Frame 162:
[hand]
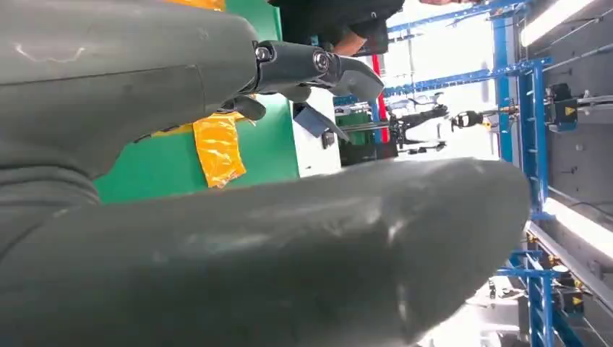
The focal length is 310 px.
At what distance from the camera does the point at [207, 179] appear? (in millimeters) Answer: 520 mm.
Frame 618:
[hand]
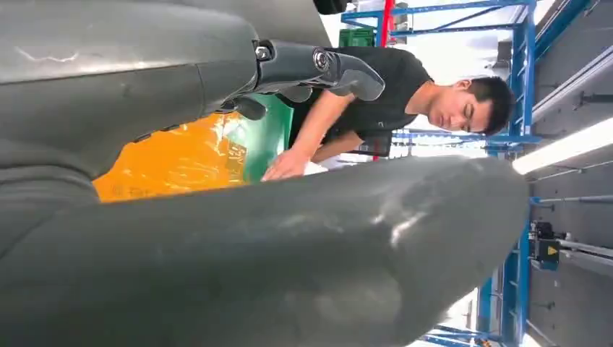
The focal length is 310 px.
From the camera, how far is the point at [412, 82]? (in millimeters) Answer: 997 mm.
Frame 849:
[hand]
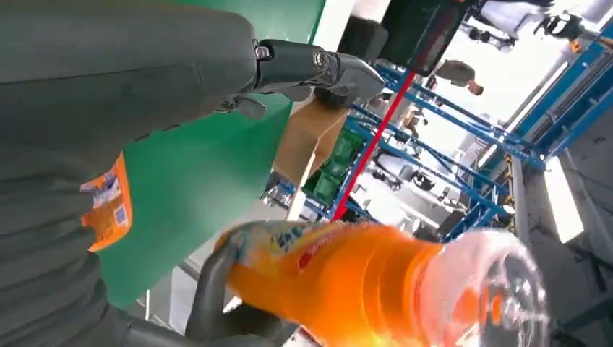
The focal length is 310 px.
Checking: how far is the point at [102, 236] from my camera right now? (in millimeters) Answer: 369 mm.
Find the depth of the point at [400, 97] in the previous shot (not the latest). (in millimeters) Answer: 1015 mm.
